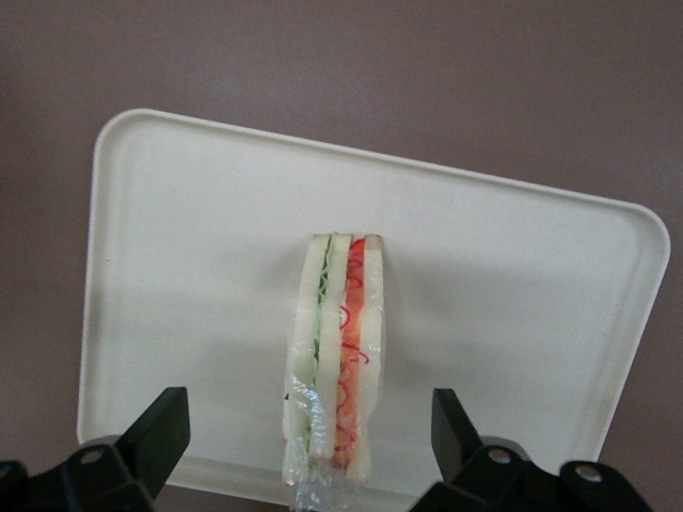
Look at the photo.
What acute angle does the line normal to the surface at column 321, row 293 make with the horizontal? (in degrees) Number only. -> 33
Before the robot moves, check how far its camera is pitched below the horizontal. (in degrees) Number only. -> 80
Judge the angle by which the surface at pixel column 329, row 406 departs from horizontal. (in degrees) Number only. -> 14
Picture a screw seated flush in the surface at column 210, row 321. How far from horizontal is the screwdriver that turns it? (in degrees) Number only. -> 90
